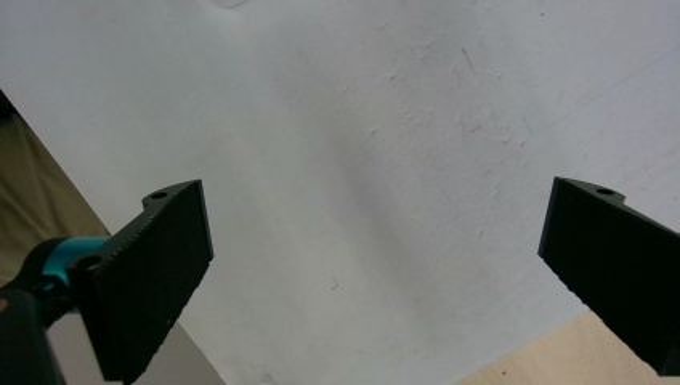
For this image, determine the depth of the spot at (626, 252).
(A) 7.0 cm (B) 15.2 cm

A

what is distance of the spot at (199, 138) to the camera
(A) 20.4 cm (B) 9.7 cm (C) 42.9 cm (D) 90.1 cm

A

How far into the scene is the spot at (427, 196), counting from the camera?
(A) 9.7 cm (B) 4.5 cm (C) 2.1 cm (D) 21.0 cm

D

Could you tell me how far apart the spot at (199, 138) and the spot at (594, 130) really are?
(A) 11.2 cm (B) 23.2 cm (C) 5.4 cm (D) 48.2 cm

B

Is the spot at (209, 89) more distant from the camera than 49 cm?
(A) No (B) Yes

A

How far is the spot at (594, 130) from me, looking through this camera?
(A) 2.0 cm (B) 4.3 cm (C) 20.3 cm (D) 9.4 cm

C

